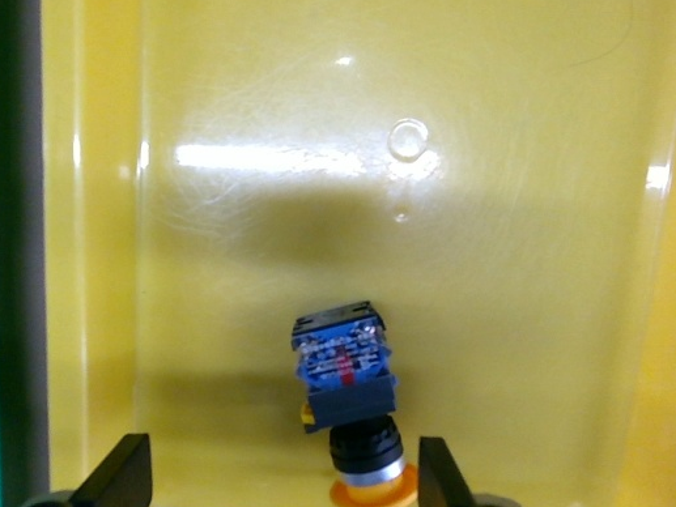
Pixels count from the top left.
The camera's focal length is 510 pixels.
At which pixel can you see a button, and how far away, in inches? If it isn't there, say "absent". Answer: x=352, y=392, 7.6 in
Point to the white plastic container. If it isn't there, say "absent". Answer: absent
The surface at x=450, y=278 — depth? (in inches) Number only. Answer: 8.5
Point to the tray floor, then give the depth in inches. If it isn't there, say "absent". Answer: x=489, y=216, 8.3 in
Tell me the distance from the viewpoint to the surface at x=236, y=405. (in inches) Number only. Answer: 8.6
